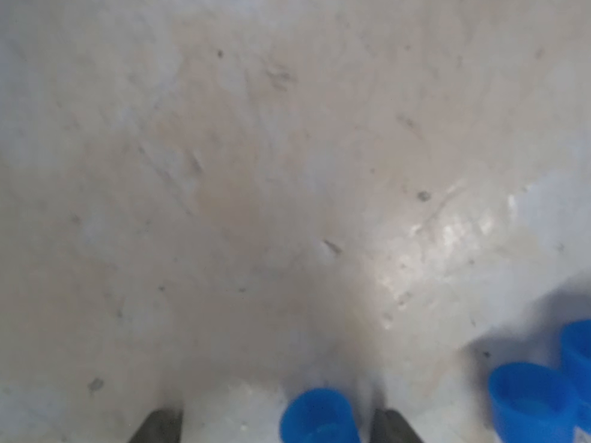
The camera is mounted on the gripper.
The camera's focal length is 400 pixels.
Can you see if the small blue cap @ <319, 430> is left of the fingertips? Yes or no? No.
